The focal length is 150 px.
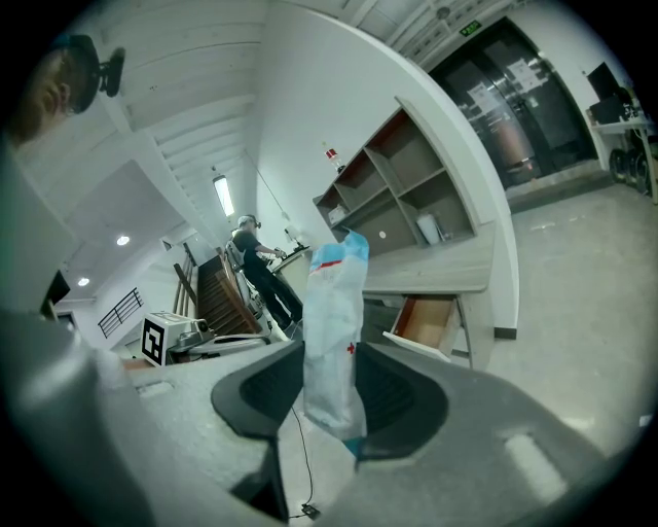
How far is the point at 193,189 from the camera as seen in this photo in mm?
1915

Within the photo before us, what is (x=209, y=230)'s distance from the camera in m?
2.990

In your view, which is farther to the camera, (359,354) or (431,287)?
(431,287)

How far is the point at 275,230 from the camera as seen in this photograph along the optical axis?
2743 millimetres

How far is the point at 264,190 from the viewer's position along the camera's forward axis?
7.300 ft

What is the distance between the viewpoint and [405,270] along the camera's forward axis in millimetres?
597

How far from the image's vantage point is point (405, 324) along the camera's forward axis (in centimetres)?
52.3

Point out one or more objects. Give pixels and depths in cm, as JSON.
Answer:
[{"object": "pouch", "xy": [334, 320], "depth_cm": 9.8}]

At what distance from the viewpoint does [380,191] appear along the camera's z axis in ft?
2.295

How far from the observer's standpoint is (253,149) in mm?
1780

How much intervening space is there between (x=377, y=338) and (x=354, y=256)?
1.363 meters

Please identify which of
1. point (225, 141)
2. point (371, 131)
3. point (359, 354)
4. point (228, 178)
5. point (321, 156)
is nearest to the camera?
point (359, 354)

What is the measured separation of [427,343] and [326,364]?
0.492 meters

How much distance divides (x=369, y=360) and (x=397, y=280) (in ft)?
1.731

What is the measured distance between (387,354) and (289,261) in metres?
1.494

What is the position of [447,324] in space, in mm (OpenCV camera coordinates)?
(325, 167, 357)

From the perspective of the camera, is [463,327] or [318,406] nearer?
[318,406]

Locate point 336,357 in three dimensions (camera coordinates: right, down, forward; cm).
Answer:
(0.4, 6.3, 9.6)
